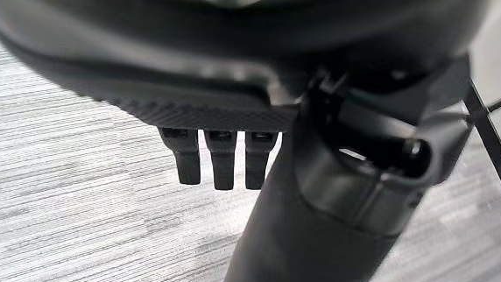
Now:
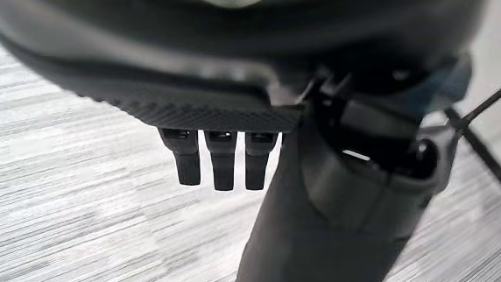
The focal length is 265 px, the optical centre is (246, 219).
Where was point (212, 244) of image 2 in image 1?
[196, 211]
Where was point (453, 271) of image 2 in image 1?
[434, 264]
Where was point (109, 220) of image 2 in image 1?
[90, 172]
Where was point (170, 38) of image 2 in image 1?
on the gripper
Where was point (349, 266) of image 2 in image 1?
on the gripper
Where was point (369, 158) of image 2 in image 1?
on the gripper
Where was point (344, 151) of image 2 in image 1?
on the gripper
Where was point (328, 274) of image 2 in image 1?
on the gripper
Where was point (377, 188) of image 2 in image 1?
on the gripper
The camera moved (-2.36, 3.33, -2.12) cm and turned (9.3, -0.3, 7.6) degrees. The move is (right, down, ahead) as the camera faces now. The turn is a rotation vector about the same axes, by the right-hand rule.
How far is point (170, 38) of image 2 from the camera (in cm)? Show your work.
In image 1: it moves with the camera, so can't triangulate
Depth ≈ 4.8 cm
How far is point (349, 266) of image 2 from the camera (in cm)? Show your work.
In image 1: it moves with the camera, so can't triangulate
Depth ≈ 7.8 cm
